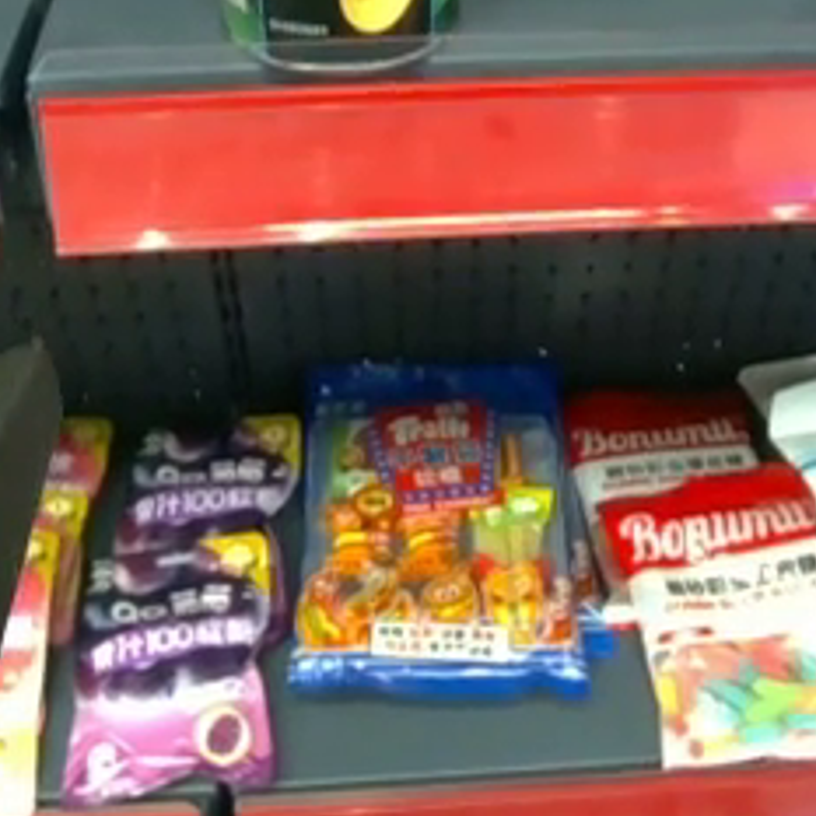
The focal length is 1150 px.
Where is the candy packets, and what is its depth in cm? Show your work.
Location: (425, 523)
Edges: (306, 530), (565, 536)
Size in pixels = √((565 - 306)² + (536 - 530)²) = 259 px
Real size ≈ 15.2 cm
Depth = focal length × real size / size in pixels = 1150 × 15.2 / 259 = 67.5 cm
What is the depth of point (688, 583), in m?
0.65
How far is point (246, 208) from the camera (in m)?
0.31
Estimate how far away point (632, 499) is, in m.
0.69
